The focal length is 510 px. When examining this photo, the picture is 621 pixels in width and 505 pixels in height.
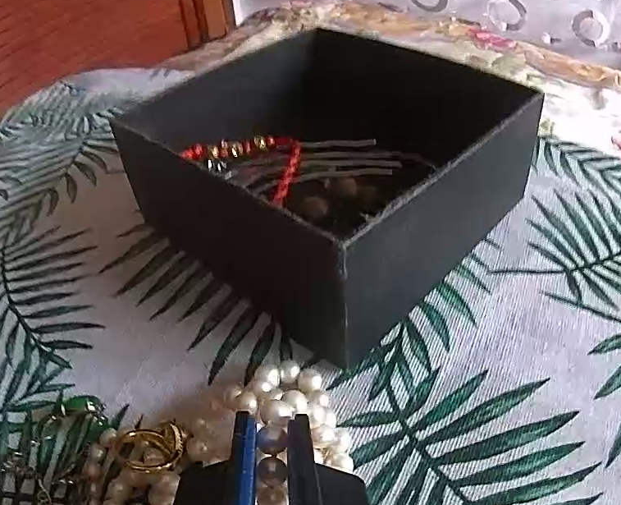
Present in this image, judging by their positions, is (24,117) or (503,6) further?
(503,6)

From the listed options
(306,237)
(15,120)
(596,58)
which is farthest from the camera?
(596,58)

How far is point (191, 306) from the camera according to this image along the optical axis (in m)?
0.189

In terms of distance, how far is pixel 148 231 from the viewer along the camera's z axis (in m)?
0.227

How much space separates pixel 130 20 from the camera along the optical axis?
3.498ft

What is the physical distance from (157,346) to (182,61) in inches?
40.42

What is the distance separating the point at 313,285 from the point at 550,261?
11.1cm

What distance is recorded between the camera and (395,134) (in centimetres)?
23.7

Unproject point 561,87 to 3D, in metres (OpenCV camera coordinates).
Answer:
(0.561, -0.377, 0.989)

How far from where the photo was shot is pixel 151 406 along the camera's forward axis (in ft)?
0.514

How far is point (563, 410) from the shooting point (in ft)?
0.469

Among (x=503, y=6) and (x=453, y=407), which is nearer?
(x=453, y=407)

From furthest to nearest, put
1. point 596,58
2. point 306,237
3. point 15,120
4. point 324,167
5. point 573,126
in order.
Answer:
point 596,58
point 573,126
point 15,120
point 324,167
point 306,237

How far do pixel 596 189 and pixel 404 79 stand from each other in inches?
4.40

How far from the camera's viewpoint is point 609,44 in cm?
156.4

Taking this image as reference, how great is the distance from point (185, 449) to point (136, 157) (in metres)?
0.115

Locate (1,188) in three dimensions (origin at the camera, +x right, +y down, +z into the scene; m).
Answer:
(-0.195, -0.046, 0.278)

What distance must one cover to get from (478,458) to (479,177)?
0.299ft

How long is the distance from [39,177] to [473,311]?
0.257 metres

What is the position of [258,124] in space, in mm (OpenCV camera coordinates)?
(-25, -65, 250)

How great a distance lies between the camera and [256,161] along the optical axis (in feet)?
0.720

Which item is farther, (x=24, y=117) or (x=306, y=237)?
(x=24, y=117)

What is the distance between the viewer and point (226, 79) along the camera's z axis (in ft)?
0.737
